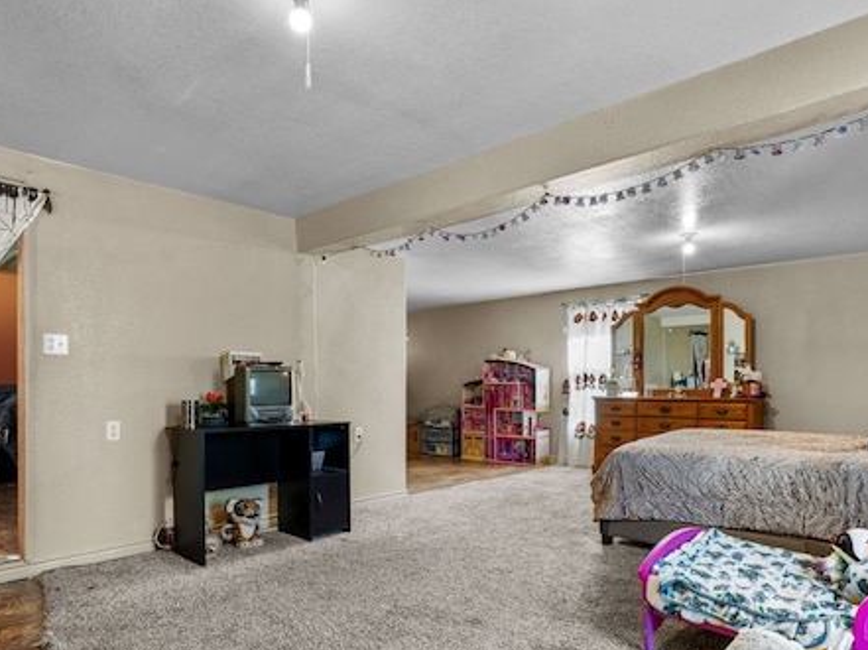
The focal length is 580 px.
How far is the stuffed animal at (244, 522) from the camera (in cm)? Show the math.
Edge pixels: (242, 497), (242, 547)
Physical span ~ 30.6 cm
Span in pixels = 547 - 497 = 50 px
Depth = focal length * physical span / span in pixels = 580 * 30.6 / 50 = 355.0 cm
